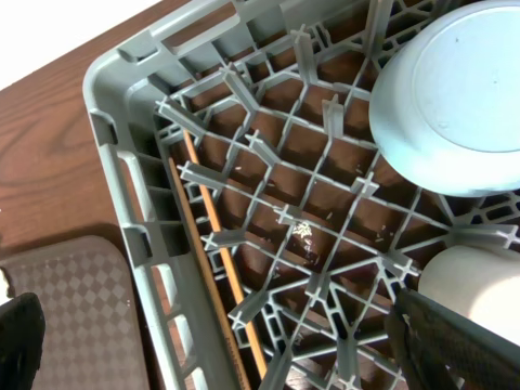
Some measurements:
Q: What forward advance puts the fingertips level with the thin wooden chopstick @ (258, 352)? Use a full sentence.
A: Ignoring sideways offset, the thin wooden chopstick @ (258, 352) is ahead of the fingertips along the approach axis by 136 mm.
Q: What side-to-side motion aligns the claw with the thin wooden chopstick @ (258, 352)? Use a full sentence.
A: Centering the tool tip on the thin wooden chopstick @ (258, 352) calls for a sideways translation of 39 mm to the right.
